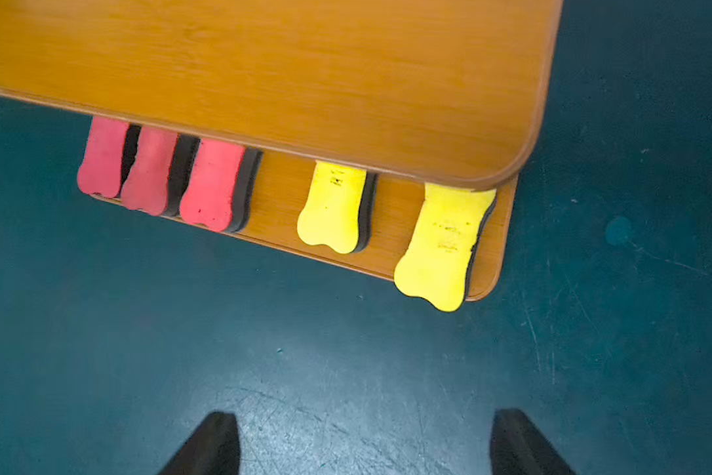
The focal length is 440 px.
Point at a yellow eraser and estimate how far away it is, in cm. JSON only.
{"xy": [433, 268], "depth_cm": 22.9}
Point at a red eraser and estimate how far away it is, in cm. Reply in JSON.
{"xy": [105, 142], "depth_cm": 30.1}
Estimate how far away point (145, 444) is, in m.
0.291
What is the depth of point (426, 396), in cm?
24.8
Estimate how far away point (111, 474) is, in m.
0.294
